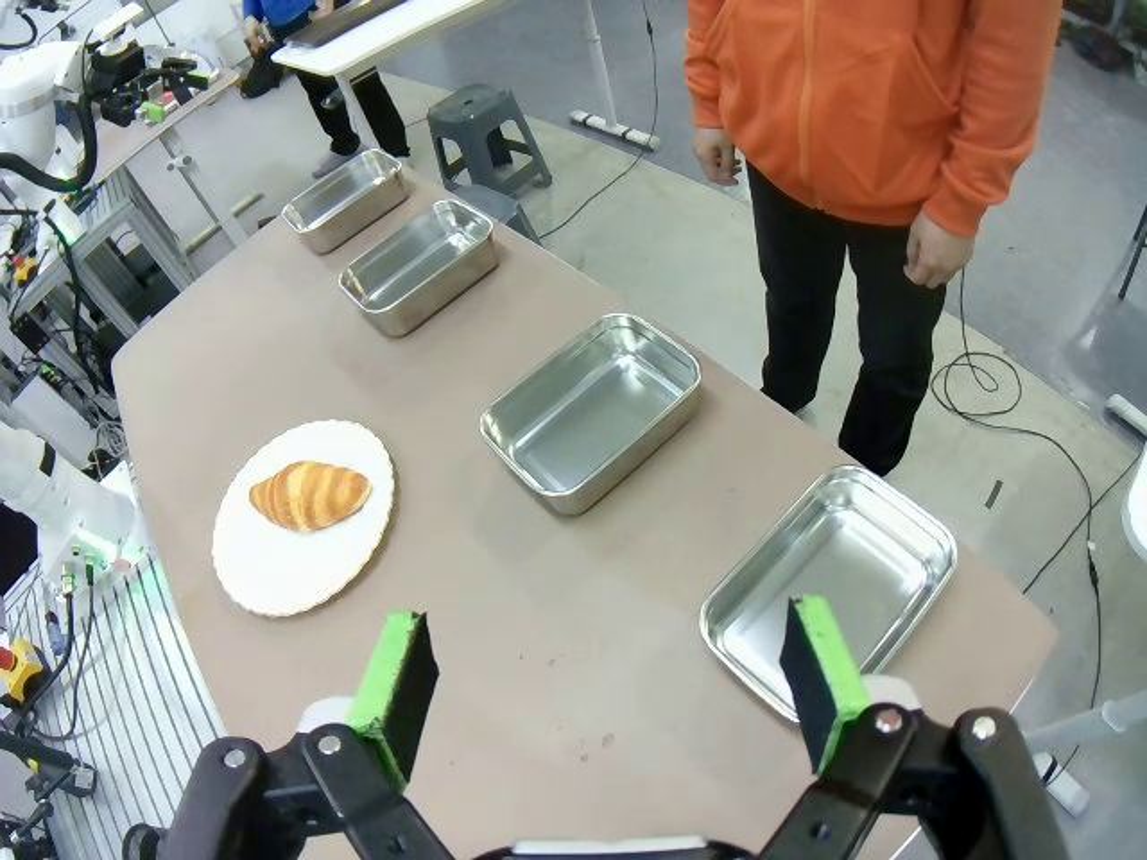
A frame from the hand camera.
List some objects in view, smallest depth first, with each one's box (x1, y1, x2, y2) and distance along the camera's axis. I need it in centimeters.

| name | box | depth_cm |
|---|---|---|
| white table | [113, 174, 1054, 858] | 47.9 |
| silver metal tray | [701, 466, 957, 720] | 49.3 |
| croissant | [249, 460, 371, 532] | 59.5 |
| white plate | [213, 421, 394, 616] | 59.5 |
| silver metal tray | [480, 314, 701, 514] | 62.2 |
| silver metal tray | [339, 201, 496, 337] | 80.5 |
| silver metal tray | [281, 149, 409, 254] | 84.9 |
| white table | [272, 0, 505, 145] | 143.6 |
| white table | [93, 70, 247, 247] | 147.1 |
| gray plastic stool | [455, 185, 539, 244] | 160.9 |
| gray plastic stool | [427, 84, 552, 195] | 200.1 |

